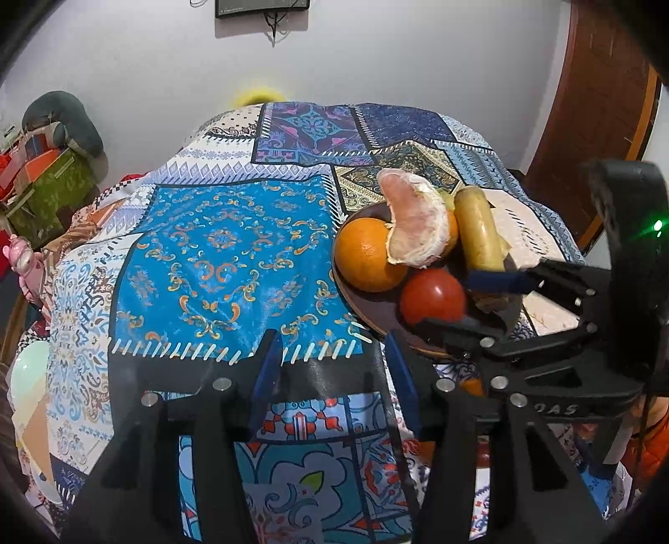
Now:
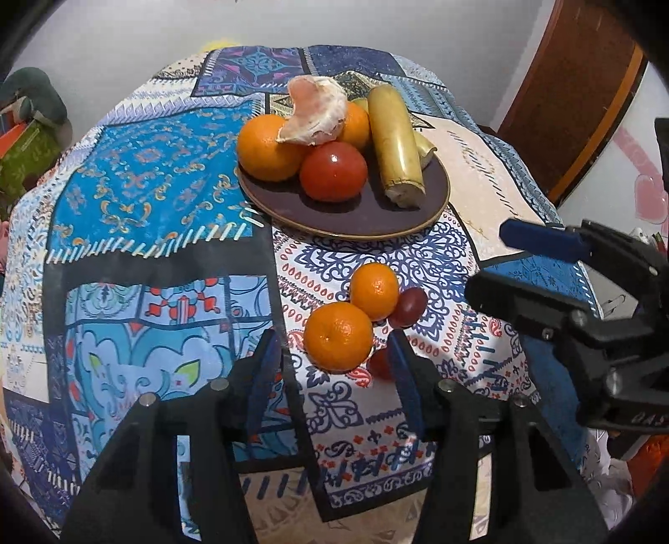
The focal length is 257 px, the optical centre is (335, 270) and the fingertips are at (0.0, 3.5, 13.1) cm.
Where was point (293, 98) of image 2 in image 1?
[388, 200]
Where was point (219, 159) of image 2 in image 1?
[311, 259]
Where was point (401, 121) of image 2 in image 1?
[490, 229]
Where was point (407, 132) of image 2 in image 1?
[495, 240]
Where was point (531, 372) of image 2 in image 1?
[576, 441]
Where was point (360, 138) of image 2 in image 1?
[451, 245]
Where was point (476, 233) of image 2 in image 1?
[539, 325]
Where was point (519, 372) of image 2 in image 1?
[568, 443]
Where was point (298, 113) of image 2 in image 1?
[401, 224]
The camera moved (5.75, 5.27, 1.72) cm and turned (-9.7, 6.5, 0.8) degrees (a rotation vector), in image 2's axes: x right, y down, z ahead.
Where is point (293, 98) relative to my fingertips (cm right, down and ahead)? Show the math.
Same point in image 1: (388, 200)
Lens distortion: too large to triangulate
Depth ≈ 18.8 cm
Right of the camera ≈ -3.7 cm
Down from the camera ≈ -15.1 cm
Offset = (right, down, depth) - fingertips = (-3.7, -15.1, 18.8) - (0.0, 3.5, 13.1) = (-3.7, -18.6, 5.7) cm
Between the fingers? no
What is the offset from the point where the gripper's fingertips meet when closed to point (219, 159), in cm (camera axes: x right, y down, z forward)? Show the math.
Same point in image 1: (311, 259)
Lens distortion: too large to triangulate
Depth ≈ 20.1 cm
Right of the camera ≈ -10.5 cm
Down from the camera ≈ -10.0 cm
Offset = (right, down, depth) - fingertips = (-10.5, -10.0, 20.1) - (0.0, 3.5, 13.1) = (-10.5, -13.5, 7.0) cm
Between the fingers? no
